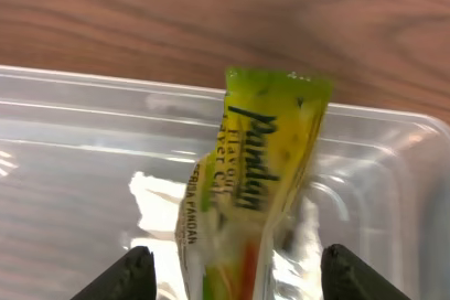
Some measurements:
closer_to_gripper the paper scraps seen at (156, 203) vs the tub seen at (13, 159) ... the paper scraps
